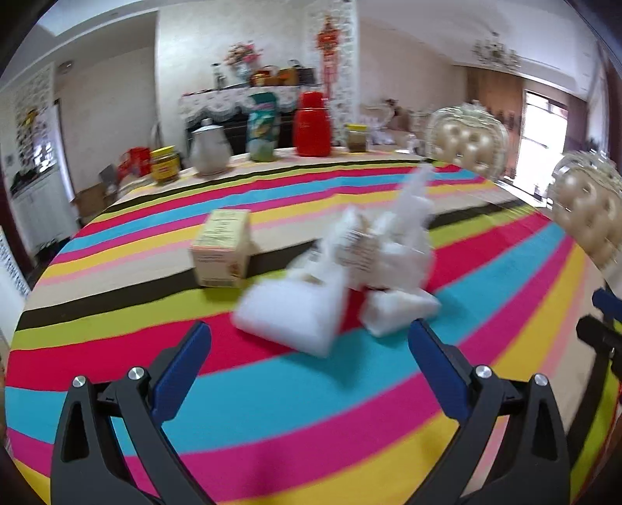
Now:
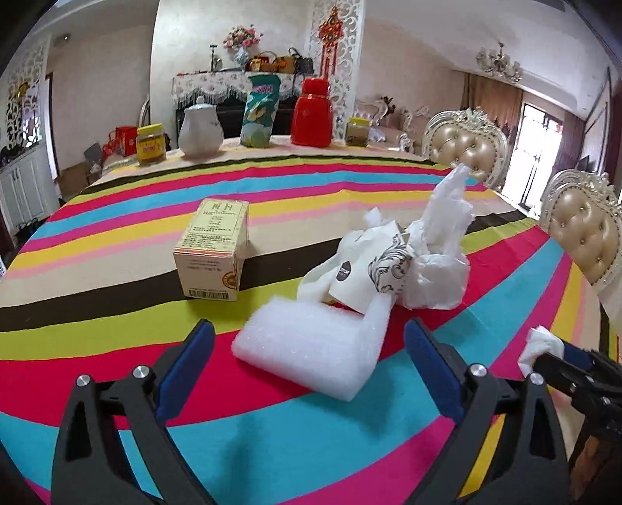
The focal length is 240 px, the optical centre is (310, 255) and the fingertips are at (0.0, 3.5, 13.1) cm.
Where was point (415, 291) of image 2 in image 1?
[382, 271]
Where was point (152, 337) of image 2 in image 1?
[174, 316]
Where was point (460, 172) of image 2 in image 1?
[426, 169]
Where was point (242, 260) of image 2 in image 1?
[246, 256]
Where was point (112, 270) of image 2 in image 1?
[137, 272]
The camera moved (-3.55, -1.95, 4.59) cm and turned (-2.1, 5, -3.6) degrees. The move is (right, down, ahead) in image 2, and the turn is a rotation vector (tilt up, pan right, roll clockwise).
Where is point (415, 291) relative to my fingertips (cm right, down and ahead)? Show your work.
Match in image 1: (382, 271)
Lens distortion: too large to triangulate
Estimated depth ≈ 16.7 cm
Right of the camera ≈ 7.9 cm
Down from the camera ≈ 2.7 cm
From the fingertips = (right, down, depth) - fingertips = (7.9, 2.7, 16.7) - (0.0, 3.5, 13.1) = (7.9, -0.8, 3.6) cm
If I closed now, would that point be between the fingertips? no
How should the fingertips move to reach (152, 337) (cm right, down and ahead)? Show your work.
Match in image 1: (174, 316)
Lens distortion: too large to triangulate
Estimated depth ≈ 15.4 cm
Right of the camera ≈ -12.6 cm
Down from the camera ≈ 6.6 cm
From the fingertips = (right, down, depth) - fingertips = (-12.6, 6.6, 15.4) - (0.0, 3.5, 13.1) = (-12.6, 3.1, 2.3) cm
If I closed now, would that point be between the fingertips? no
